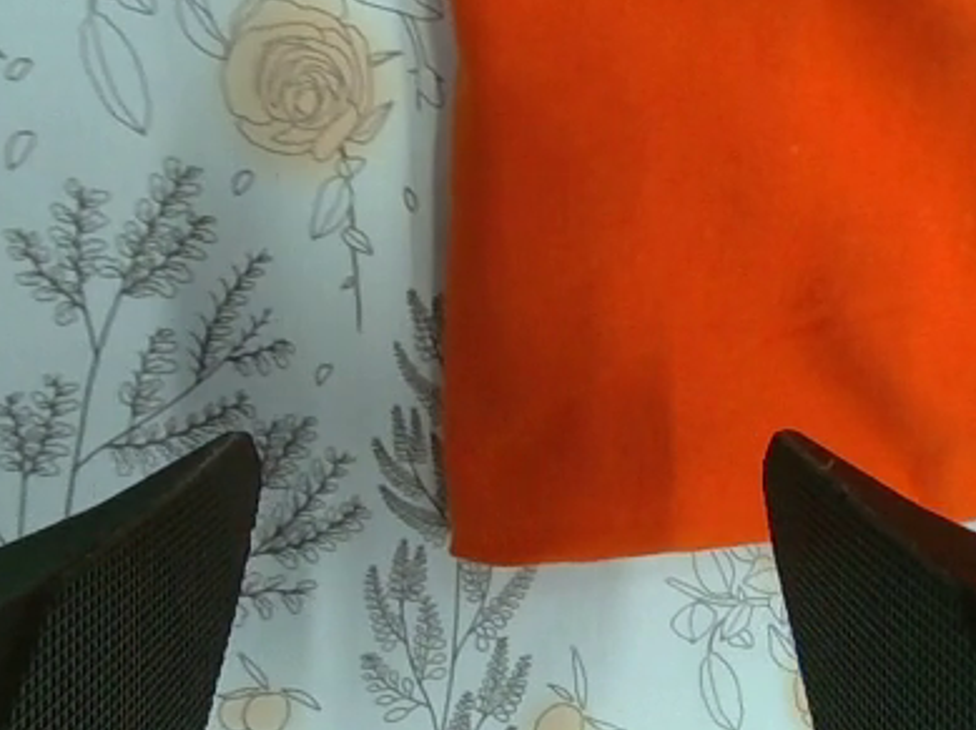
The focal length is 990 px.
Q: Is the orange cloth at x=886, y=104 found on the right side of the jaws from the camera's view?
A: yep
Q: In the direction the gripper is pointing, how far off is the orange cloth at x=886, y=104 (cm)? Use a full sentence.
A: In the gripper's forward direction, the gap from the tips to the orange cloth at x=886, y=104 measures 6.7 centimetres.
